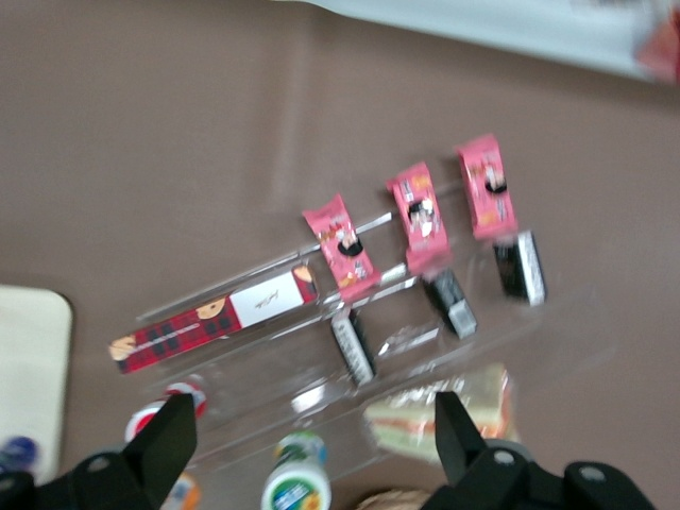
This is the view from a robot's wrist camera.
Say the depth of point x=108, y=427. Roughly 55.8 cm
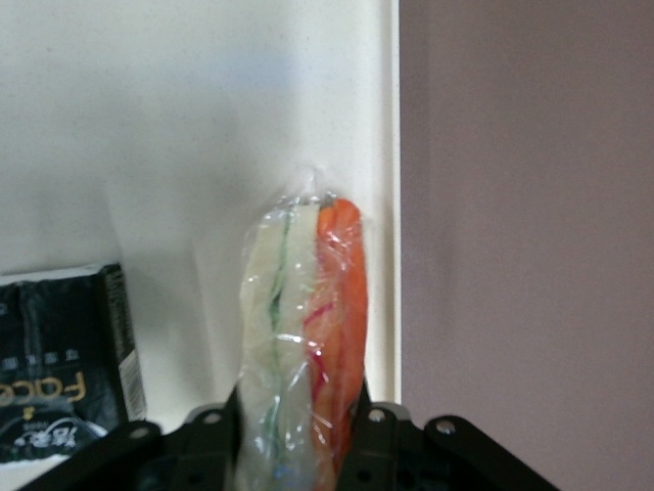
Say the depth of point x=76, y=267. Roughly 16.1 cm
